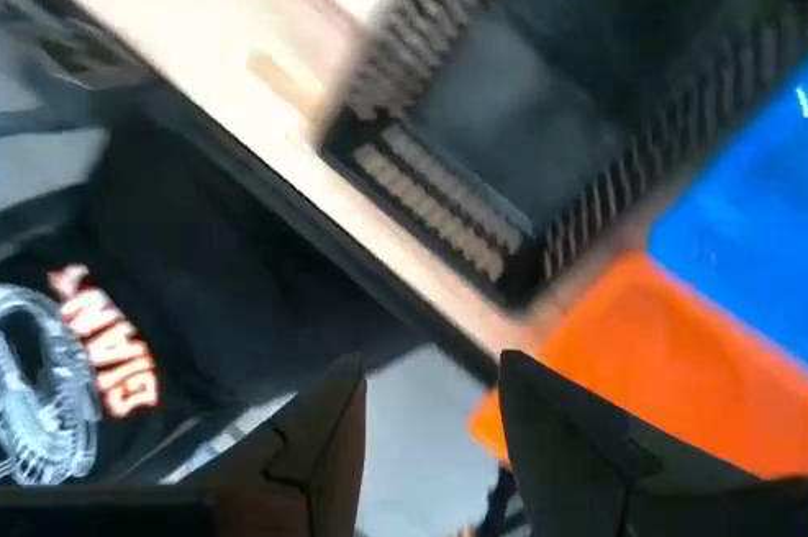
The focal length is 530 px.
The alignment correction needed for the blue basket at (x=787, y=202) in the end effector's frame is 14 cm to the right and 1 cm up.
The distance from the camera to the blue basket at (x=787, y=202) is 20 cm.
